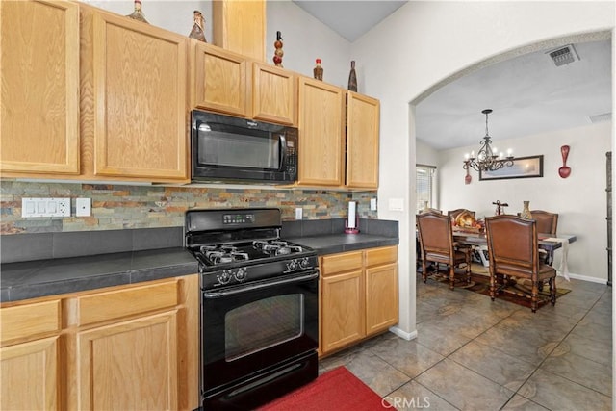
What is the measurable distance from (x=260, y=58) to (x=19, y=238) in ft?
6.07

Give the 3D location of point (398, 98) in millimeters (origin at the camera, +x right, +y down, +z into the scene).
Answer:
(840, -987, 2426)

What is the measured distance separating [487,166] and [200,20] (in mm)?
4423

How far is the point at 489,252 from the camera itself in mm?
3342

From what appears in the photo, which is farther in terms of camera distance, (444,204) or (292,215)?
(444,204)

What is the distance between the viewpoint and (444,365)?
1992 millimetres

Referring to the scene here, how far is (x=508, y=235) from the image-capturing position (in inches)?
122

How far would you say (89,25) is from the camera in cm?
136

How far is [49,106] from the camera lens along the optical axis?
4.19 ft

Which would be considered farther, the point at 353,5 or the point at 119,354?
the point at 353,5

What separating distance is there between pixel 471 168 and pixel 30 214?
6.67m

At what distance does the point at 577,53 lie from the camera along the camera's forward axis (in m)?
2.46

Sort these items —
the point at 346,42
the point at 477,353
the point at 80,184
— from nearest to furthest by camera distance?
1. the point at 80,184
2. the point at 477,353
3. the point at 346,42

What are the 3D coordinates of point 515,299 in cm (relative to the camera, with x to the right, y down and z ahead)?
(259, 118, 328)

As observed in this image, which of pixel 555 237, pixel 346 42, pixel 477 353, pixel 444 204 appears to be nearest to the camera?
pixel 477 353

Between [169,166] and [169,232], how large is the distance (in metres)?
0.52

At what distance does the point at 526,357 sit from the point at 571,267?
340 cm

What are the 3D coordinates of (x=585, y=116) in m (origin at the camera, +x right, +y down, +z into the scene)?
(4.11, -1.31, 3.89)

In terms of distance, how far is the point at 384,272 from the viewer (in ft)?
7.61

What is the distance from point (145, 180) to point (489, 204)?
19.6 feet

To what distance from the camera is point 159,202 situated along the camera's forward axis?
1.83 meters

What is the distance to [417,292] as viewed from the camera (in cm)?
361

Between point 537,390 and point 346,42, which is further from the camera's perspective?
point 346,42
